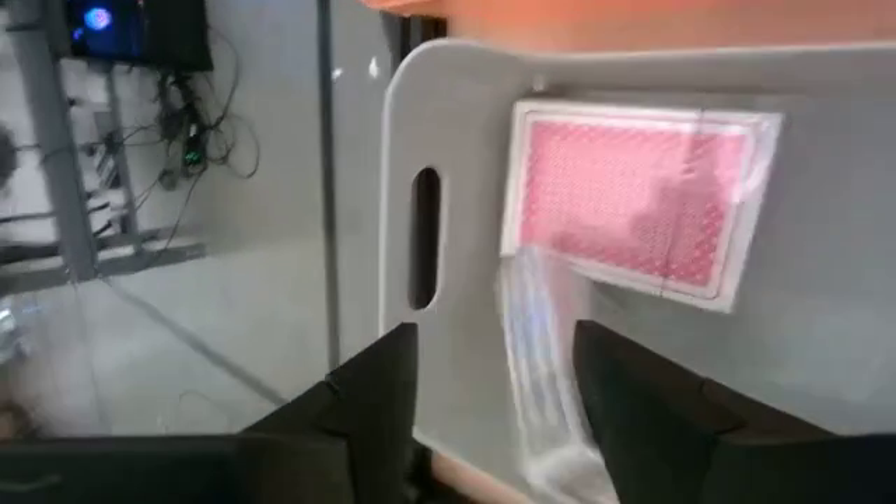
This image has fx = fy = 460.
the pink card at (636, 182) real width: 8.6 cm
